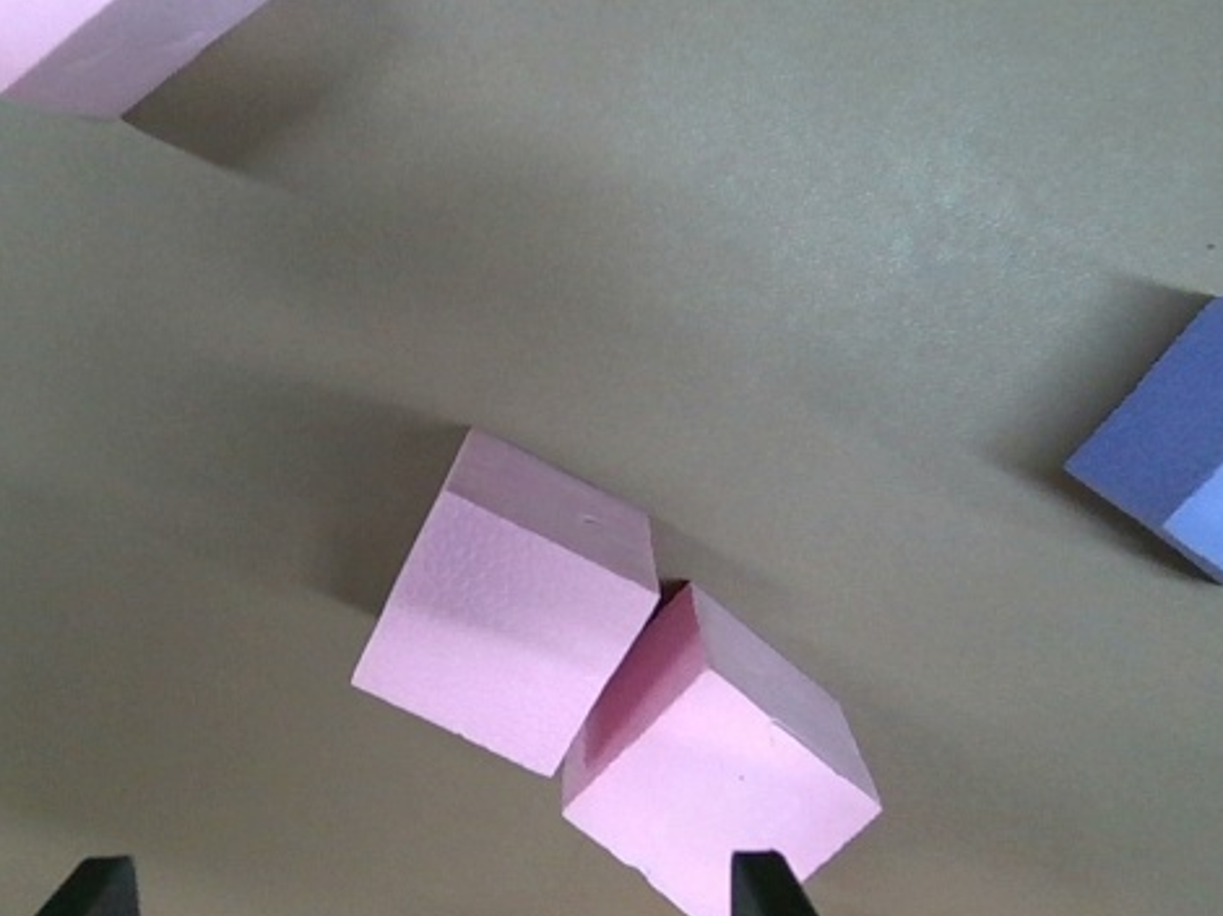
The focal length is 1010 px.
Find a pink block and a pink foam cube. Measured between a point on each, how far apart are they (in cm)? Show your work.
Pink block: pixel (524, 599), depth ≈ 24.9 cm
Pink foam cube: pixel (709, 755), depth ≈ 25.9 cm
Offset in the image plane ≈ 6.3 cm
Depth offset = 25.9 - 24.9 = 1.0 cm
Straight-line distance = √(offset in the image plane² + depth offset²) = √(6.3² + 1.0²) = 6.4 cm
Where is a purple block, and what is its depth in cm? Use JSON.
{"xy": [1211, 451], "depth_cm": 23.0}
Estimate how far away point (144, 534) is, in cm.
32.7
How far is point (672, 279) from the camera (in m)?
0.284
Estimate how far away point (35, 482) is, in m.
0.326
